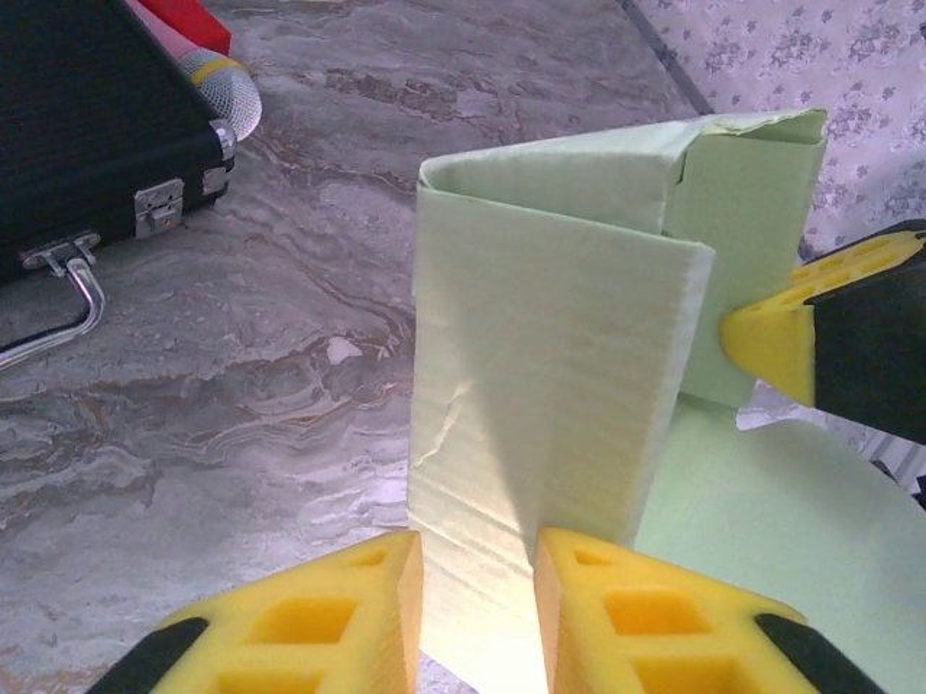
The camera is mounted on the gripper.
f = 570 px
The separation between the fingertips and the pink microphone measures 0.350 meters.
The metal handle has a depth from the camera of 0.278 meters.
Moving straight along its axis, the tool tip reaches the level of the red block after 0.358 meters.
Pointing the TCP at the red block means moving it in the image up.
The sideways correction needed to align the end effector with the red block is 0.185 meters left.
